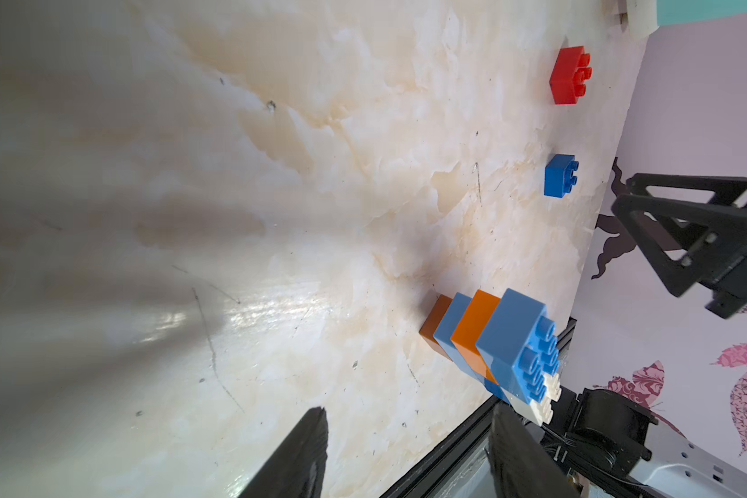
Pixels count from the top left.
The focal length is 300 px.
Sideways, where's the blue brick near 517,340 compared to the fingertips?
0.052 m to the right
Straight-line distance, gripper fingertips to the orange brick near 484,303?
about 0.085 m
Distance from the jaw tips to the blue brick near 517,340 along the approach axis?
about 0.047 m
